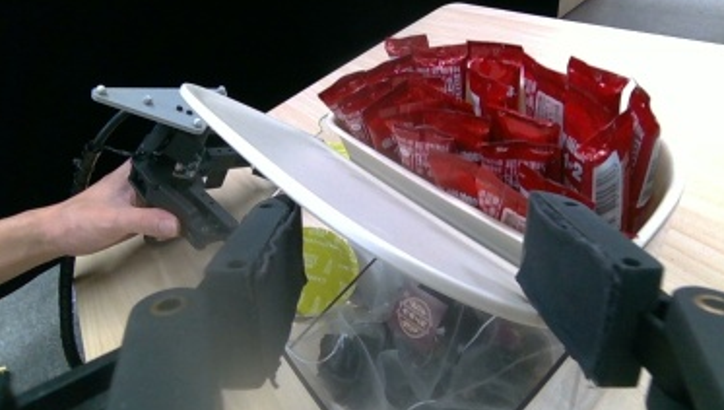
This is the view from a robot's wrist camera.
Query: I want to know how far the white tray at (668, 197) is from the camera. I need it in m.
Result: 0.130 meters
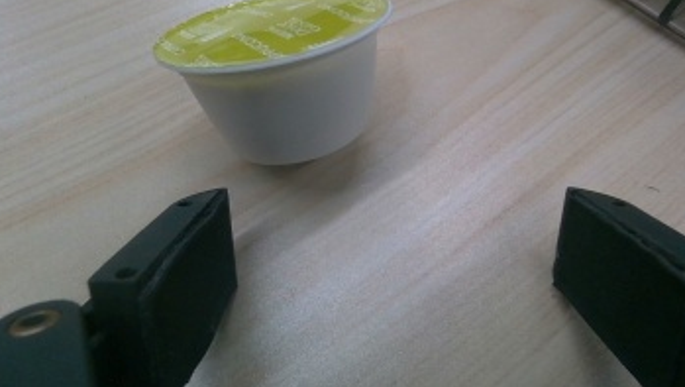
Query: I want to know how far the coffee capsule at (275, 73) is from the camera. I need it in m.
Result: 0.084 meters
